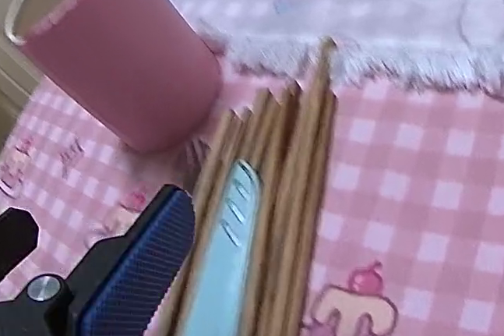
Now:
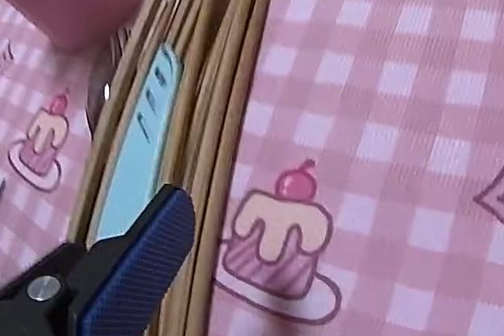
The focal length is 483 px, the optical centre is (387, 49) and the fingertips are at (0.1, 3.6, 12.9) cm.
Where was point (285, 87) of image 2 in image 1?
[352, 200]
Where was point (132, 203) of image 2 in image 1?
[222, 293]
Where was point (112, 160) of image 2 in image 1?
[200, 258]
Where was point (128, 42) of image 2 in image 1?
[207, 155]
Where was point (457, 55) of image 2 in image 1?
[496, 173]
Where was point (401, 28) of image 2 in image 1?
[449, 150]
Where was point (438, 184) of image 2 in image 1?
[482, 279]
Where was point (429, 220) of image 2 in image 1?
[475, 308]
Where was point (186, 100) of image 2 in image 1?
[266, 210]
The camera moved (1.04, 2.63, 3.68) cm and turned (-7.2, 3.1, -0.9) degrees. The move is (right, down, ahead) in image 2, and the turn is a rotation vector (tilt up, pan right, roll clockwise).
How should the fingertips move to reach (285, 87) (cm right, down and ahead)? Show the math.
Match in image 1: (352, 200)
Lens distortion: too large to triangulate
Estimated depth ≈ 17.7 cm
Right of the camera = (x - centre x) · depth / focal length = (285 - 387) · 17.7 / 483 = -3.7 cm
Down from the camera = (y - centre y) · depth / focal length = (87 - 49) · 17.7 / 483 = 1.4 cm
From the fingertips = (right, down, depth) - fingertips = (-3.7, 1.4, 17.7) - (0.1, 3.6, 12.9) = (-3.8, -2.2, 4.8) cm
Between the fingers? no
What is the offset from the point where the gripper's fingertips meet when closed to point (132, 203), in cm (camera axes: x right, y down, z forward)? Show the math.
Match in image 1: (222, 293)
Lens distortion: too large to triangulate
Estimated depth ≈ 15.3 cm
Right of the camera ≈ -9.4 cm
Down from the camera ≈ 5.6 cm
From the fingertips = (right, down, depth) - fingertips = (-9.4, 5.6, 15.3) - (0.1, 3.6, 12.9) = (-9.5, 2.0, 2.4) cm
Between the fingers? no
